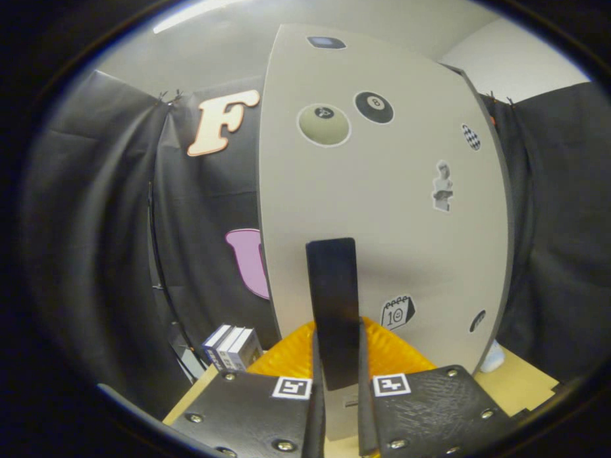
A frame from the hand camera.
The camera sees the small box at (236, 349) at a depth of 436 millimetres.
The range from the camera to point (504, 319) is 618 millimetres.
The estimated depth of point (194, 148) from the camera is 673 millimetres.
From the lens, point (497, 335) is about 628 millimetres away.
The real-world distance between point (194, 148) and the small box at (236, 349) is approximately 751 millimetres.
The picture puts point (177, 195) at a depth of 694 millimetres.
